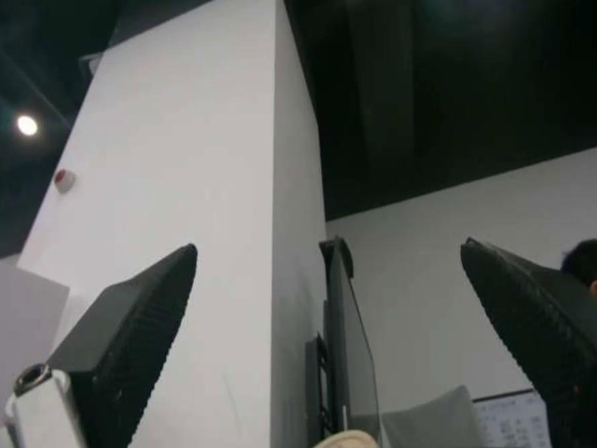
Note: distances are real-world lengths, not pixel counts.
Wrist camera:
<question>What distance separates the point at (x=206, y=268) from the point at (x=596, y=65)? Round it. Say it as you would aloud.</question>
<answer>two hundred ninety-eight centimetres</answer>
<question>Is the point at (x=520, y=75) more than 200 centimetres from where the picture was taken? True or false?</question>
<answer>true</answer>
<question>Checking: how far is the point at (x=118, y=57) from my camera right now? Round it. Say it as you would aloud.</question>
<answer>one hundred eighty-five centimetres</answer>
